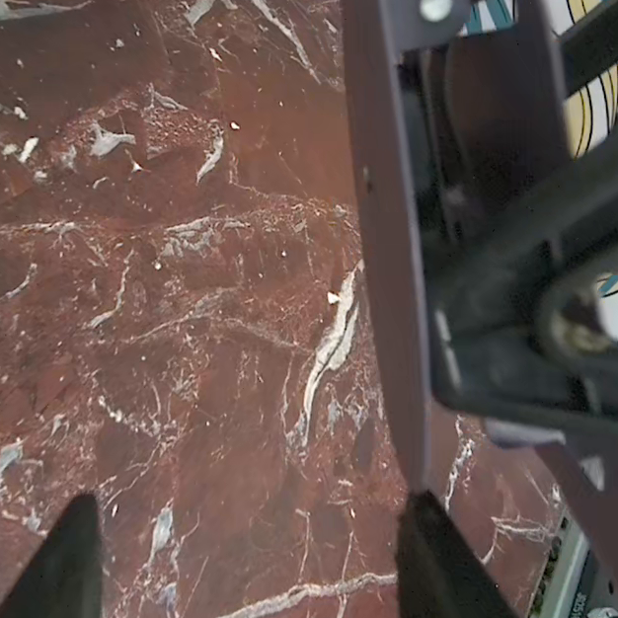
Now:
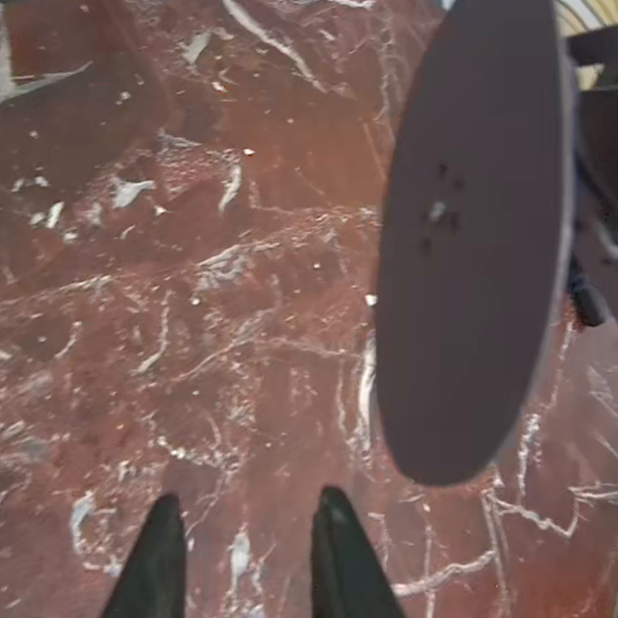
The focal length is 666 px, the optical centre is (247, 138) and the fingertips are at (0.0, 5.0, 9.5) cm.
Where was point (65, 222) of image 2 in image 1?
[38, 159]
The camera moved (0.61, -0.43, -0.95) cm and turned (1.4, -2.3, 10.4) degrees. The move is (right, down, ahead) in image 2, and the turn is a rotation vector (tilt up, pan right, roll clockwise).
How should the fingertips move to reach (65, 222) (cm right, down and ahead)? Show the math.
Match in image 1: (38, 159)
Lens distortion: small, but non-square pixels can throw off triangulation
Estimated depth ≈ 27.1 cm
Right of the camera ≈ -7.4 cm
Down from the camera ≈ 3.2 cm
From the fingertips = (right, down, depth) − fingertips = (-7.4, 3.2, 27.1) − (0.0, 5.0, 9.5) = (-7.4, -1.8, 17.6) cm
Would closing now pinch that exact spot? no
